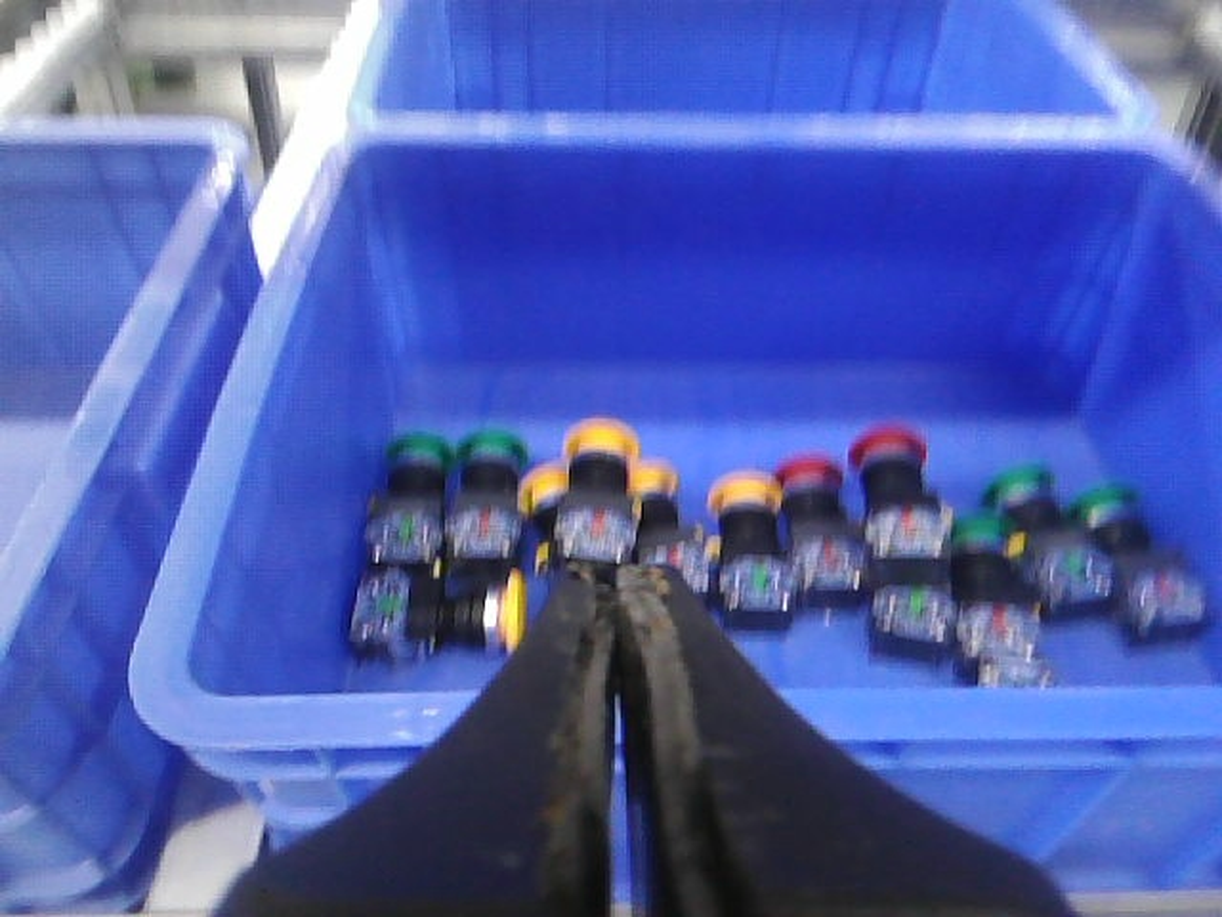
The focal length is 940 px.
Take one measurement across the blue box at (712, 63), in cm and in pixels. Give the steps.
Physical span: about 42.5 cm
Endpoints: (367, 63), (1114, 63)
Span in pixels = 1114 - 367 = 747 px
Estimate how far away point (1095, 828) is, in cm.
31.3
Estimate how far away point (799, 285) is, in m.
0.530
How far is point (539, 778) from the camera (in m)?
0.068
